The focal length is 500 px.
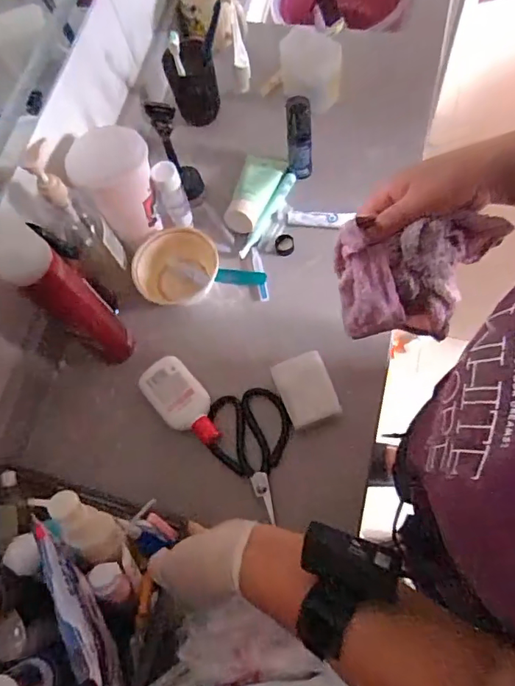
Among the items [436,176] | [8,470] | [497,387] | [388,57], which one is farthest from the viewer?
[388,57]

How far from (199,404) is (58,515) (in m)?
0.21

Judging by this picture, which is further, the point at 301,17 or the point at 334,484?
the point at 301,17

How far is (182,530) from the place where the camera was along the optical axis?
52.2 centimetres

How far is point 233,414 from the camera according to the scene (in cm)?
62.0

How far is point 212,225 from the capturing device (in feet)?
2.46

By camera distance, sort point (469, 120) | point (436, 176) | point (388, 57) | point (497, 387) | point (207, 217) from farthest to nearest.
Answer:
point (469, 120) → point (388, 57) → point (207, 217) → point (436, 176) → point (497, 387)

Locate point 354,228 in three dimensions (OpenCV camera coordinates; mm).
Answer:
(89, -106, 461)

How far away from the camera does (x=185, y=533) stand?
1.701 feet

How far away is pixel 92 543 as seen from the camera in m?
0.47

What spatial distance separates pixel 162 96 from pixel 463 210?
56.4 cm

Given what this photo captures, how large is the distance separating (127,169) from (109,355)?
22.8 centimetres

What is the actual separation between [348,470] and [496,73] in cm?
211.7

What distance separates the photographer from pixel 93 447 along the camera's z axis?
61.7 cm

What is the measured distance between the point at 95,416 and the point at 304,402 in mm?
263

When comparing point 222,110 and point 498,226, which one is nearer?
point 498,226

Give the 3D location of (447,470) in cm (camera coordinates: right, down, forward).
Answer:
(11.8, 7.9, 30.6)

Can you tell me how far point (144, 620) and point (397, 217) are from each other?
43.8 centimetres

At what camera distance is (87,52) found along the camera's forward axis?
647 mm

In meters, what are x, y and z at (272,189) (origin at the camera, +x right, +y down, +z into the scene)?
(0.022, -0.223, 0.731)

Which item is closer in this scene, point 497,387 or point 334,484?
point 497,387

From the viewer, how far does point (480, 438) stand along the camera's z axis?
0.972 feet

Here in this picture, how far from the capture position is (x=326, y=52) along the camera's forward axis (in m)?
0.77
